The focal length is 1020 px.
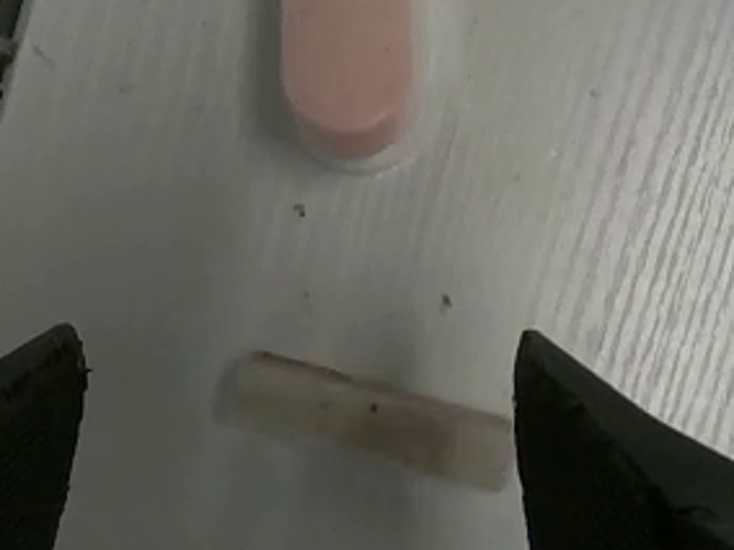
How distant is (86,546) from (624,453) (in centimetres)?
14.6

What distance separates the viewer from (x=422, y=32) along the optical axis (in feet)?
0.676

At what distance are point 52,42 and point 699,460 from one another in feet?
0.537

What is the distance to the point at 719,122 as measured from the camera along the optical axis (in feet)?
0.667

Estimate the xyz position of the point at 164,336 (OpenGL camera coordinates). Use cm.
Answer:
(-4.2, -1.3, -21.0)

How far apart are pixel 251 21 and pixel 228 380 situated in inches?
2.93

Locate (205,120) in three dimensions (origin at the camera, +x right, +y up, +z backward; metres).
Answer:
(-0.034, 0.032, -0.209)

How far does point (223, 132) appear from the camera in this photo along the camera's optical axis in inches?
8.22

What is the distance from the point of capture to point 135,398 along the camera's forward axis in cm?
21.1

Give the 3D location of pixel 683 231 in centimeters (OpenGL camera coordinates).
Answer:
(6.3, 0.9, -20.4)

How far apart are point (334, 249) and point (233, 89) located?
0.129ft

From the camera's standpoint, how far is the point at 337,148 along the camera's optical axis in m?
0.175

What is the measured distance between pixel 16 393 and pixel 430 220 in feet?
0.347

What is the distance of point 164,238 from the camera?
210mm

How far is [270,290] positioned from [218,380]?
0.022 metres

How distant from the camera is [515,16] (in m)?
0.205

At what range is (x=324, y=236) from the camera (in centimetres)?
20.8

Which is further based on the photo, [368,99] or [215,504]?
[215,504]

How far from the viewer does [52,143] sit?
0.211 m

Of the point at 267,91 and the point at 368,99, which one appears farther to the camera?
the point at 267,91
